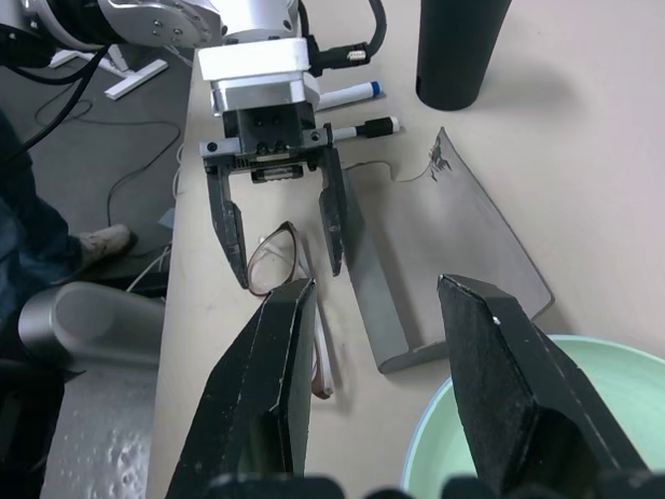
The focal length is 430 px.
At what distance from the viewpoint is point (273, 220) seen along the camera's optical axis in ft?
1.046

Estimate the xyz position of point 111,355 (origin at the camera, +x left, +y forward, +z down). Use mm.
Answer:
(214, 408, 103)

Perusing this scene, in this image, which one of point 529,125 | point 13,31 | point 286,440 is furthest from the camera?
point 529,125

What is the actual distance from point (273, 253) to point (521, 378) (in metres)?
0.249

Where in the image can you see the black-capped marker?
(365, 129)

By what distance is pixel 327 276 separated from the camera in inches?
11.27

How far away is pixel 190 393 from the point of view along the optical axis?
0.251 metres

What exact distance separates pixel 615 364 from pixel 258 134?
9.43 inches

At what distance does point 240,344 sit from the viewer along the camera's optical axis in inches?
2.79

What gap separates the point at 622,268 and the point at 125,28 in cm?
37.2

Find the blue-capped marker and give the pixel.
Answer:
[350, 94]

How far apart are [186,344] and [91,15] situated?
232 millimetres

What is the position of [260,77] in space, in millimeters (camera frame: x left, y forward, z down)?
(34, 201, -82)

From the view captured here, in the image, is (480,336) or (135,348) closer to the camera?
(480,336)

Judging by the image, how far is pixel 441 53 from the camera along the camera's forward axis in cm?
33.0

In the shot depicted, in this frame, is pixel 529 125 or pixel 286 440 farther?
pixel 529 125

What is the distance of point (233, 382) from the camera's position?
6.4 centimetres

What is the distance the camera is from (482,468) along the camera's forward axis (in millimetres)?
75

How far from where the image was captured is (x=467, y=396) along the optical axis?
83 millimetres
